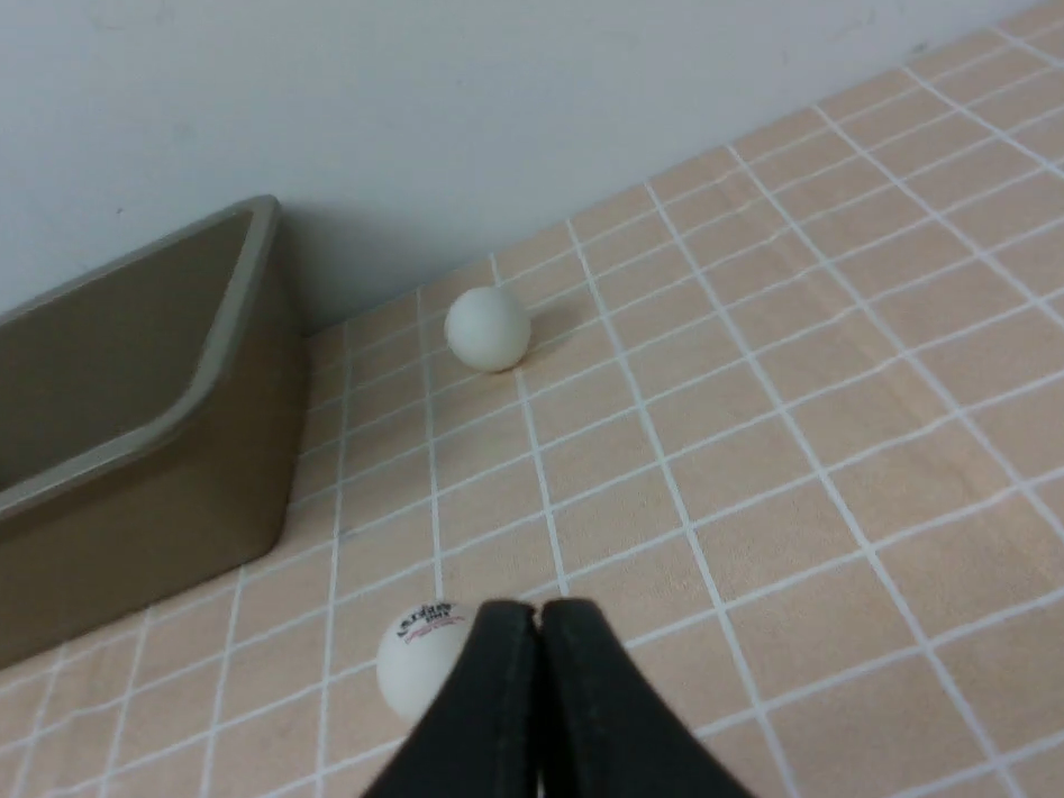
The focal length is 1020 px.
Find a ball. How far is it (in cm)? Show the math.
Location: (487, 322)
Edge pixels: (445, 329), (529, 329)
Size in the image = 529 − 445 = 84 px
Physical size ≈ 3.9 cm
Distance from the camera = focal length × physical size ÷ size in the image = 1020 × 3.9 ÷ 84 = 47.4 cm
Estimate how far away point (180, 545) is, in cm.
43.1
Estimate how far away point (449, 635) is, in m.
0.31
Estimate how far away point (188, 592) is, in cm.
45.7
